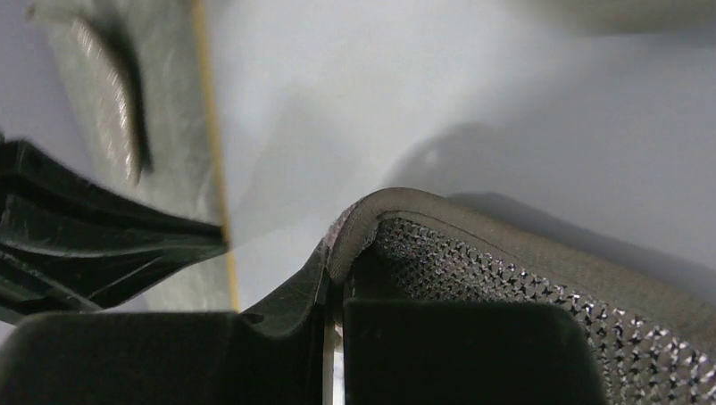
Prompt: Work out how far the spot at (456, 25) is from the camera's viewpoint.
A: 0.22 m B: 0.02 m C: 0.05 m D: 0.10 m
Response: D

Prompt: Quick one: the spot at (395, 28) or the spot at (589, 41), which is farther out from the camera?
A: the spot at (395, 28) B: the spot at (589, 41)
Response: A

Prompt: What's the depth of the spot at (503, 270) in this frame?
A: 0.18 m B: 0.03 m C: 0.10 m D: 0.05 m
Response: C

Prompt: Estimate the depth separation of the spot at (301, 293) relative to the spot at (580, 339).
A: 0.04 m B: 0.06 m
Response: B

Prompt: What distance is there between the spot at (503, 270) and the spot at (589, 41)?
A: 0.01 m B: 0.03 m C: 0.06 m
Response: C

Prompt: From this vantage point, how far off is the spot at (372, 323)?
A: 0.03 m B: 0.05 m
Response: A

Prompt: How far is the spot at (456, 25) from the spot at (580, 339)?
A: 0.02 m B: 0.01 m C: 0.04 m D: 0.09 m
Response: D

